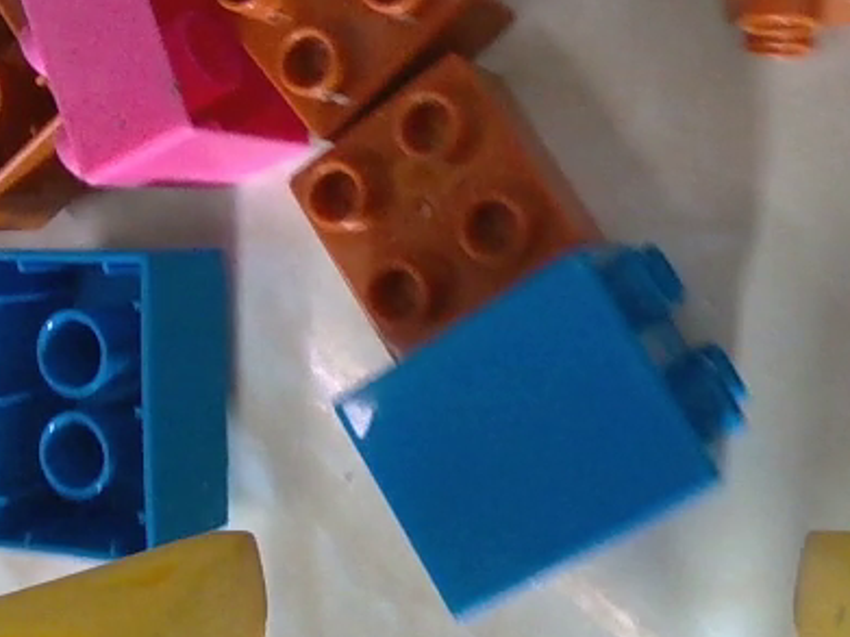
<question>Please tell me how far I should go up or down in the end effector's frame to center on the orange brick at <451, 211>. Give it in cm.</question>
<answer>up by 2.7</answer>
<question>How far in front of the end effector tip, along its axis, is the orange brick at <451, 211> (cm)? Number only.</question>
<answer>3.7</answer>
<question>What is the remaining forward travel for the fingers to reach the blue brick at <531, 457> (cm)? Number only.</question>
<answer>1.2</answer>
